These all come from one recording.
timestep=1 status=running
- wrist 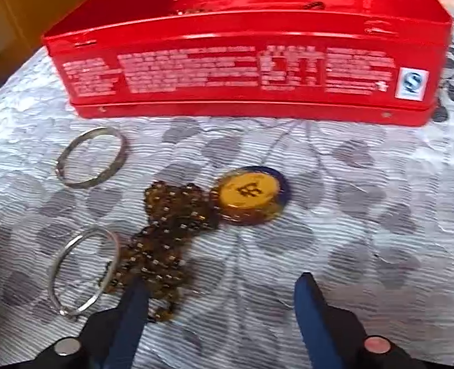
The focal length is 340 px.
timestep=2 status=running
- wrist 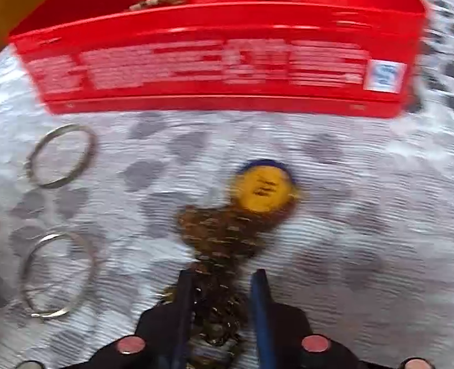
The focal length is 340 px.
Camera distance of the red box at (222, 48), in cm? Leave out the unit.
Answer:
16.0
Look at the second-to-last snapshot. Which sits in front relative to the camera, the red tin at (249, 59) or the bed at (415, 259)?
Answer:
bed
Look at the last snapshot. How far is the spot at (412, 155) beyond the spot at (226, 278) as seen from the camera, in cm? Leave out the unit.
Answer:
2.8
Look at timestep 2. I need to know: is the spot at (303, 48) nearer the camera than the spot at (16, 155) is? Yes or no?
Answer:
yes
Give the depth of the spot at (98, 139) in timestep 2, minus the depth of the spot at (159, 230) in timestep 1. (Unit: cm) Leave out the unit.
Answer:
5.0
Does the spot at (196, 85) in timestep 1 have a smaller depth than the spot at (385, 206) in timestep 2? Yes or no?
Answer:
no
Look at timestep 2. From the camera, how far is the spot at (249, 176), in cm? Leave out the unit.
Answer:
15.6
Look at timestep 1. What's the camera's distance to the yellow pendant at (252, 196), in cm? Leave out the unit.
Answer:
15.6
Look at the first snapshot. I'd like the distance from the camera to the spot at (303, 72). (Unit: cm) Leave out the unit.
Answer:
16.9
